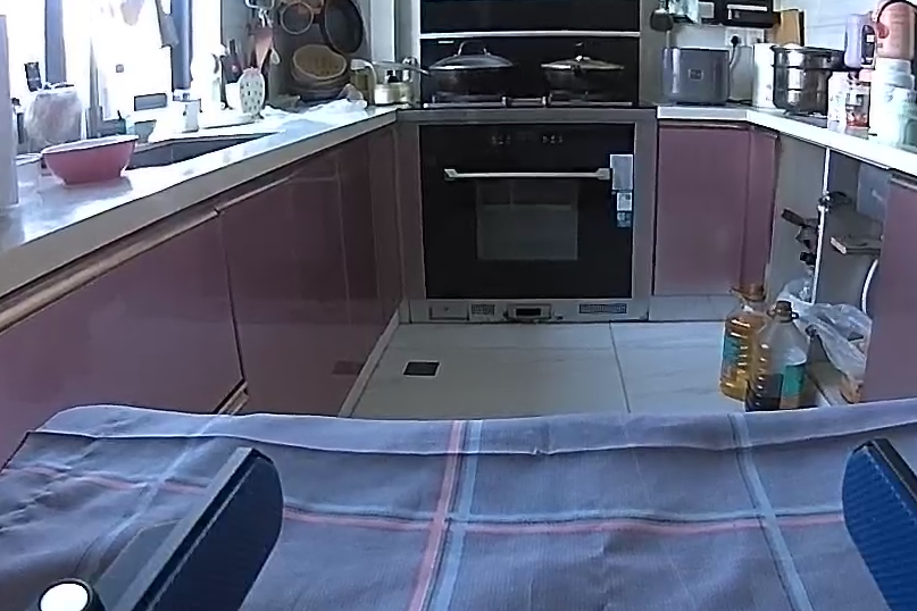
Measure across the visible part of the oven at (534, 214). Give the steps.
Physical span: about 83.5 cm
Edge pixels: (419, 214), (652, 214)
Span in the image = 652 - 419 = 233 px
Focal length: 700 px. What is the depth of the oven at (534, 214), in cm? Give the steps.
Depth = focal length * physical span / span in the image = 700 * 83.5 / 233 = 250.9 cm
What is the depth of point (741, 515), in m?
0.34
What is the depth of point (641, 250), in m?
2.54
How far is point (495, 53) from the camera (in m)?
2.65
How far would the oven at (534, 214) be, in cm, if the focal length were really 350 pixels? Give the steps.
Depth = focal length * physical span / span in the image = 350 * 83.5 / 233 = 125.4 cm
